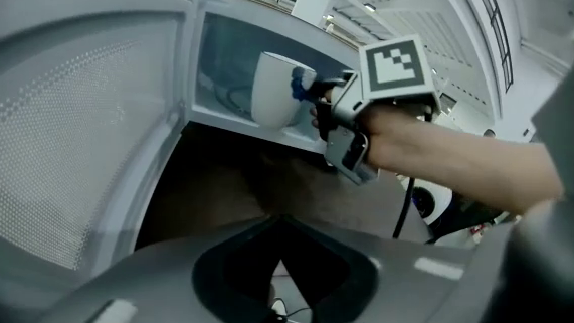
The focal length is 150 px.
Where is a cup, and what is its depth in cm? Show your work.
Position in the image: (274, 105)
Endpoints: (253, 84), (300, 100)
Size in the image = √((300 - 253)² + (100 - 84)²) = 50 px
Physical size ≈ 7.0 cm
Depth = focal length × physical size / size in the image = 150 × 7.0 / 50 = 21.0 cm
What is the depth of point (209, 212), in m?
0.181
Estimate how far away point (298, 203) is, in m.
0.249
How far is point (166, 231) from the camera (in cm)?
14.2
